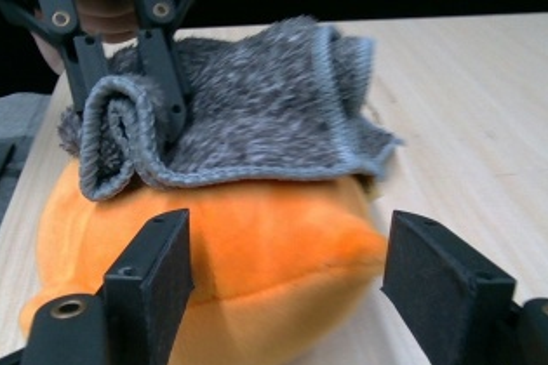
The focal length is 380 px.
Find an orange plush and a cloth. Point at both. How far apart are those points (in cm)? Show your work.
Orange plush: at (289, 244), depth ≈ 11.2 cm
Cloth: at (279, 126), depth ≈ 12.5 cm
Gap in the image plane ≈ 3.8 cm
Depth gap = 12.5 - 11.2 = 1.3 cm
Total distance = √(gap in the image plane² + depth gap²) = √(3.8² + 1.3²) = 4.0 cm
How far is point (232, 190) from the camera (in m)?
0.117
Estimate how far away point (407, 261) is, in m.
0.090
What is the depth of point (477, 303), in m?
0.068
